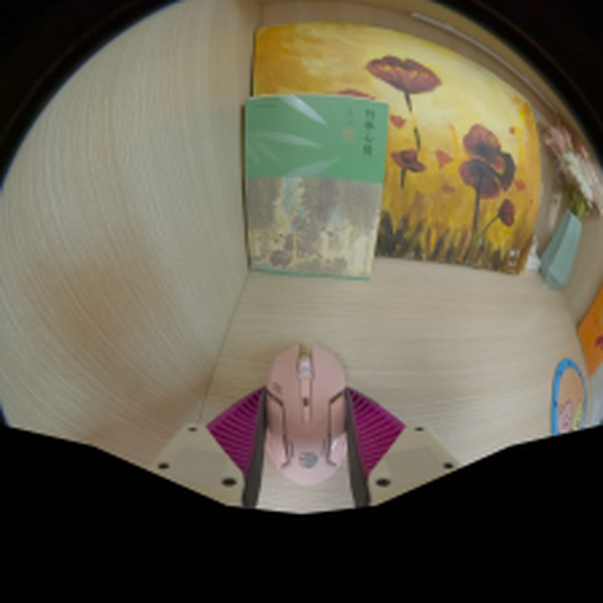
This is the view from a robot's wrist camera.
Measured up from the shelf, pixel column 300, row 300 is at 0mm.
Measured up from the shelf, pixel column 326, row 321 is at 0mm.
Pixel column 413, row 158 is 155mm above the shelf.
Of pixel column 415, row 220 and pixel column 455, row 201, pixel column 455, row 201 is higher.
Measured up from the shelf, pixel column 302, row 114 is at 206mm.
